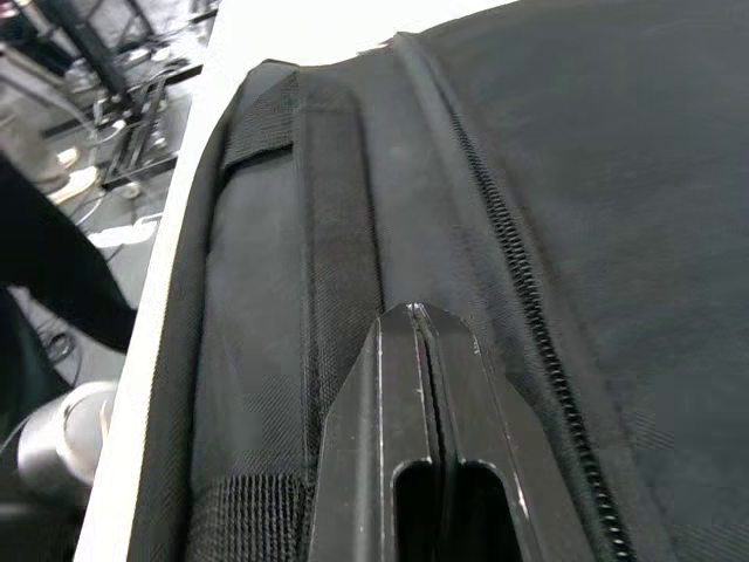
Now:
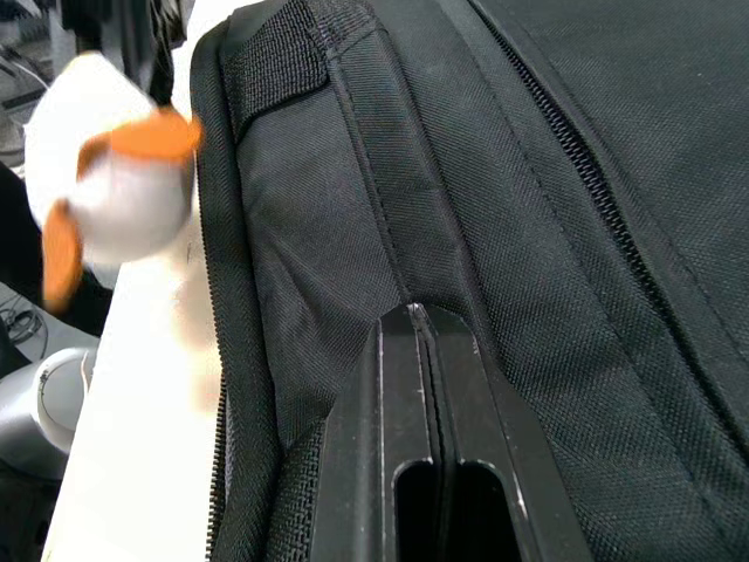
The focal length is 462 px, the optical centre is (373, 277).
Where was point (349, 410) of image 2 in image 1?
on the gripper
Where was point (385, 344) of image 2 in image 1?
on the gripper
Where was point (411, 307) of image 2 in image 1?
on the gripper
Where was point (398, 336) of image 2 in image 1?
on the gripper
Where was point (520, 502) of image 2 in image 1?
on the gripper
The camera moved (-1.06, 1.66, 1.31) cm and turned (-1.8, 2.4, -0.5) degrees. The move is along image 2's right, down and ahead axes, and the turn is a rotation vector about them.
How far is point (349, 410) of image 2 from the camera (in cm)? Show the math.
In image 1: it moves with the camera, so can't triangulate
Depth by eye: about 6.6 cm
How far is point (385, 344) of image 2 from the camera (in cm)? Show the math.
In image 1: it moves with the camera, so can't triangulate
Depth by eye: about 7.4 cm
